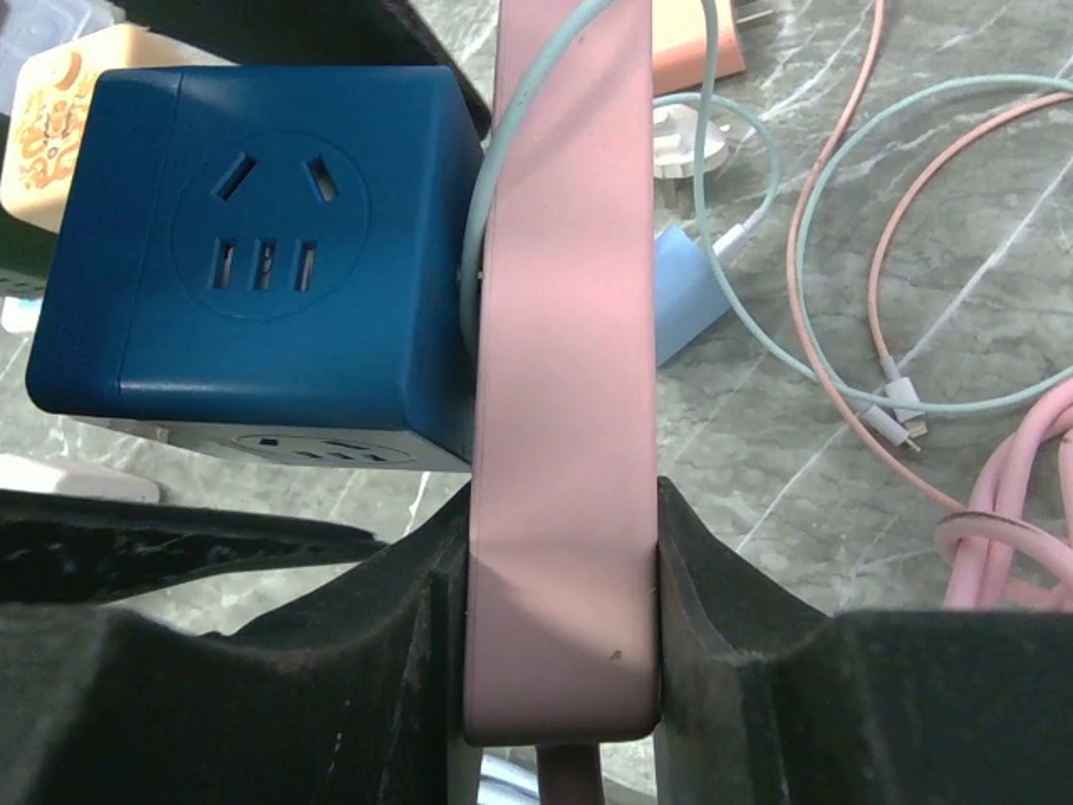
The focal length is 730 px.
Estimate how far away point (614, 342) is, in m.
0.110
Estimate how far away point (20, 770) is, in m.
0.031
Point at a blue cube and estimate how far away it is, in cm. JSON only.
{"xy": [250, 326], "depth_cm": 10.5}
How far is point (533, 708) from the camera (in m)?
0.099
